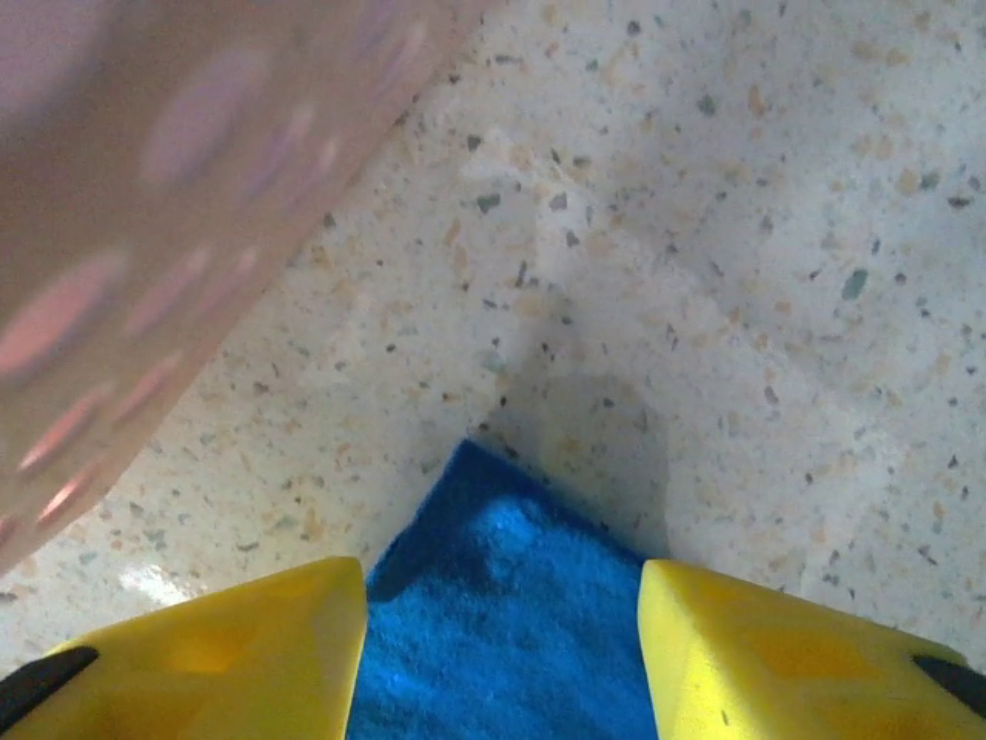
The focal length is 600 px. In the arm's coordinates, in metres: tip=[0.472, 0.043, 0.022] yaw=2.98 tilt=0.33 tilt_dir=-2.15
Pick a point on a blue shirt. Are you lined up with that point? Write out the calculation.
Blue shirt: at (509, 617)
Where the gripper would land: (495, 566)
Error right in the image: about 0.002 m
Error up in the image: about -0.009 m
Image right, in the arm's axes = (cos(yaw), sin(yaw)) = (cos(2.98), sin(2.98)) = (-0.987, 0.161)
Image up, in the arm's axes = (-sin(yaw), cos(yaw)) = (-0.161, -0.987)
Move = error right * image right + error up * image up = 0.002 * (-0.987, 0.161) + (-0.009) * (-0.161, -0.987) = (-0.001, 0.009) m
Target = tip + move = (0.472, 0.043) + (-0.001, 0.009) = (0.471, 0.052) m
Distance to move = sqrt((-0.001)^2 + 0.009^2) = 0.009 m
Lined up (within 0.02 m)? 0.009 < 0.02, so yes
